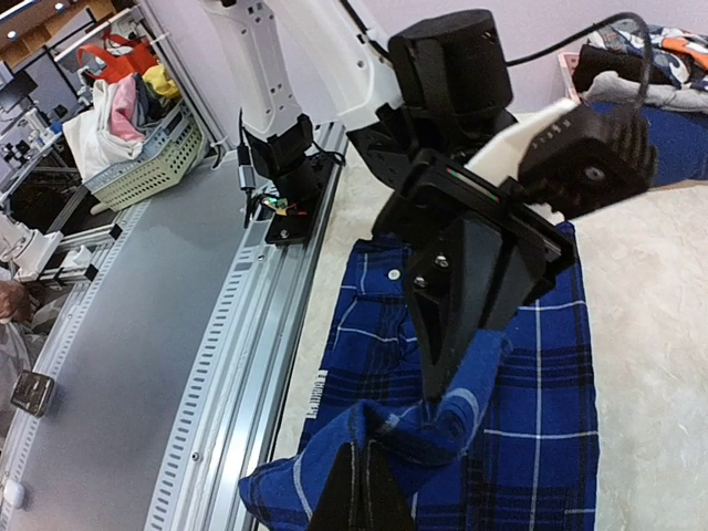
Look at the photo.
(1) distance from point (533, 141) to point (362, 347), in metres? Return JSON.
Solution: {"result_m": 0.28}
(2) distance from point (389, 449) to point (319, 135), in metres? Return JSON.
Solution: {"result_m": 0.68}
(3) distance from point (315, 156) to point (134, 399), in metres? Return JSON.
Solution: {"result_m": 0.47}
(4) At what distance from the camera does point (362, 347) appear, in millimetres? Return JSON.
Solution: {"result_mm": 369}
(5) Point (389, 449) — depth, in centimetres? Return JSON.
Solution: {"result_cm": 9}
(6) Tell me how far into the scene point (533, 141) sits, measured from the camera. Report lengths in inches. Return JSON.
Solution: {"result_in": 5}
